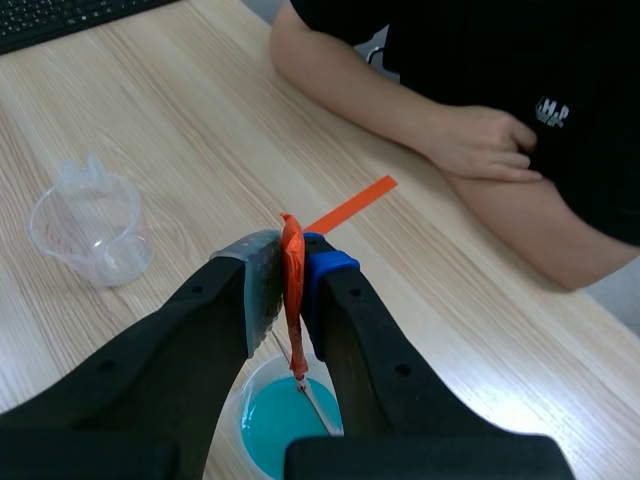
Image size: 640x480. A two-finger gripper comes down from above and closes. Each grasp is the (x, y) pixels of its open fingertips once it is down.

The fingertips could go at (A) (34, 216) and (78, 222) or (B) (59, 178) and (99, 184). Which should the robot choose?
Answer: A

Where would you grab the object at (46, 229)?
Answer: [[109, 217], [155, 189]]

